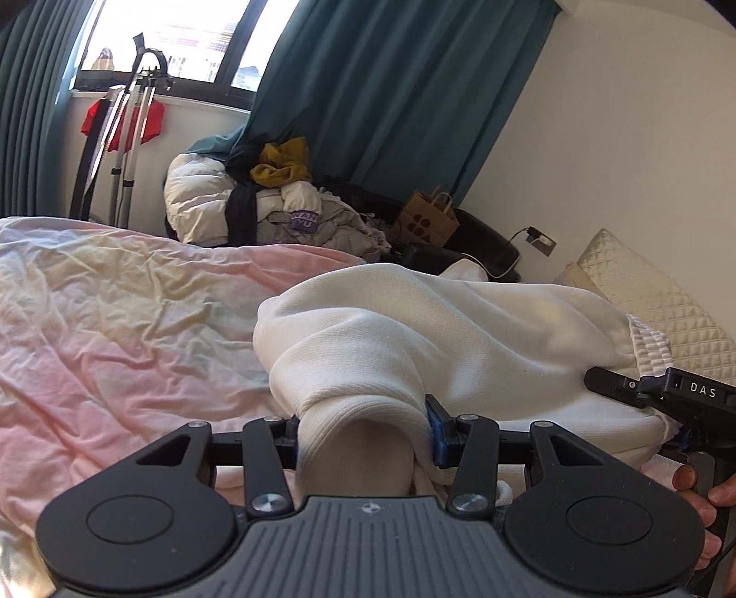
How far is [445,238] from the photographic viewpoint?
72.14 inches

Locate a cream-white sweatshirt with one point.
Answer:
[414,331]

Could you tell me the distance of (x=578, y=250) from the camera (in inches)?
58.59

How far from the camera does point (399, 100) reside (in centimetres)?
155.8

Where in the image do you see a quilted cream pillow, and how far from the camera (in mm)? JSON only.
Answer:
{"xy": [653, 295], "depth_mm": 1091}

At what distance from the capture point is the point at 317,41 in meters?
1.192

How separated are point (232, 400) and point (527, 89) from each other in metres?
2.383

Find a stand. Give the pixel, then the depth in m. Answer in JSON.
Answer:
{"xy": [134, 134], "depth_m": 0.993}

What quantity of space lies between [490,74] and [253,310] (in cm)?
203.6

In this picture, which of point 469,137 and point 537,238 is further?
point 469,137

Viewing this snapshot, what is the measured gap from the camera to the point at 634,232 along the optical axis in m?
1.240

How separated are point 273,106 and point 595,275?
5.392 feet

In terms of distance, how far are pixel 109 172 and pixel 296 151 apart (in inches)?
37.20

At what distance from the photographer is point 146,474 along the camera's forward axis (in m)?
0.060

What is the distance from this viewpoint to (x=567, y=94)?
1468 millimetres

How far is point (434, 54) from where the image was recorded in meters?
1.453

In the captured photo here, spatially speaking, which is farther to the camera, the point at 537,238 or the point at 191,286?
the point at 537,238

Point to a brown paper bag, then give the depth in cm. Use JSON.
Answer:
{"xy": [428, 221], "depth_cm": 180.1}

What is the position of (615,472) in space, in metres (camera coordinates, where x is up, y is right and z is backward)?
(-0.036, 0.058, -0.061)

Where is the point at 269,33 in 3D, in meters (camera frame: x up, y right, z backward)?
(1.476, -0.526, -1.245)
